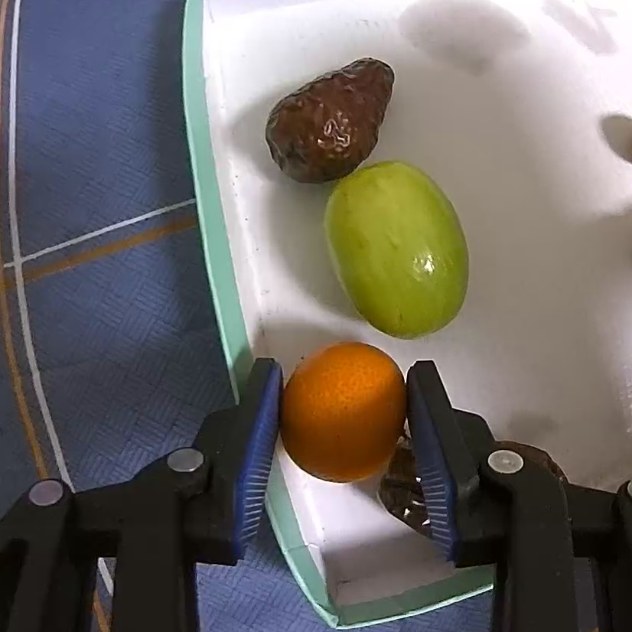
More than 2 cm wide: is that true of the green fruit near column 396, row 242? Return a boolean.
True

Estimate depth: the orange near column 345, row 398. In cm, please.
Roughly 10.4 cm from the viewpoint.

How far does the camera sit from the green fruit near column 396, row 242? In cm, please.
Roughly 12.0 cm from the viewpoint.

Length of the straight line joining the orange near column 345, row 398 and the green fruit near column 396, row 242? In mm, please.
About 41 mm, straight-line.

